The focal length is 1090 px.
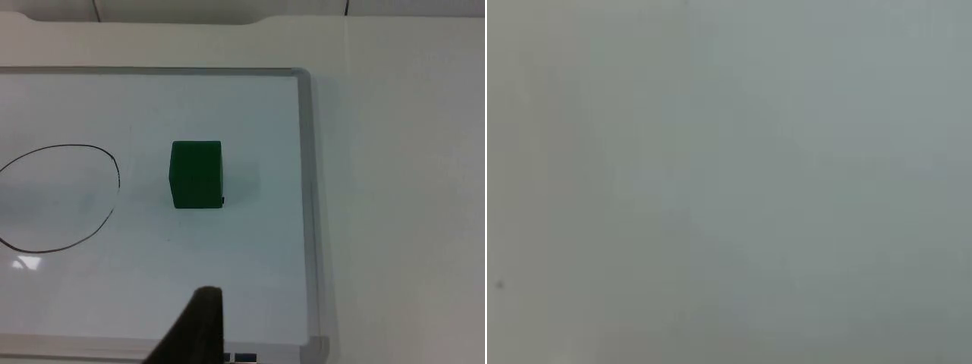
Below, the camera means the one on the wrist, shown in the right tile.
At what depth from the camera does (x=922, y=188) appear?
14.6 cm

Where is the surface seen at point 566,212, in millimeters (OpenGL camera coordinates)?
(-20, -4, -140)

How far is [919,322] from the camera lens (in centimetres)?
14.3

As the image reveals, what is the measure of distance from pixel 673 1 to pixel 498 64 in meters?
0.024

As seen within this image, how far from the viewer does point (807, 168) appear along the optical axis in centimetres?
14.5

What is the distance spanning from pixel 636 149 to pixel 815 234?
26 millimetres

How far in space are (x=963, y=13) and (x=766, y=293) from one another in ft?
0.158

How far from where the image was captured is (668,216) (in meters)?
0.142

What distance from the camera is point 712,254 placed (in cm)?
14.1

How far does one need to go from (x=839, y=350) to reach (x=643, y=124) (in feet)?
0.127

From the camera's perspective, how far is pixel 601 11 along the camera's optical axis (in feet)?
0.476

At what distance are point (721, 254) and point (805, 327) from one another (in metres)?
0.014

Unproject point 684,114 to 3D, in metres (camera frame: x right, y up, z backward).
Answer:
(-0.006, 0.009, -0.144)

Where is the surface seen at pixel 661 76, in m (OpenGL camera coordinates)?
(-0.009, 0.014, -0.145)

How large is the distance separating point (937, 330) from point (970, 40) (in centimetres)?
4.1

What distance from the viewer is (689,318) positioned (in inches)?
5.50

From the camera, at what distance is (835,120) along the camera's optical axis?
14.6 centimetres

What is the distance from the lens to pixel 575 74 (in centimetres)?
14.3
